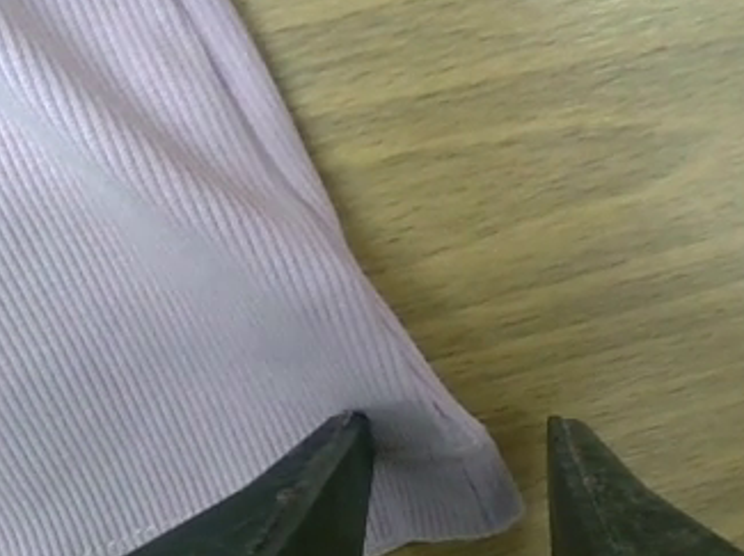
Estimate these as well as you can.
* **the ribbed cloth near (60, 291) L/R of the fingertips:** Left.
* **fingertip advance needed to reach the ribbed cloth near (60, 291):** 1.6 cm.
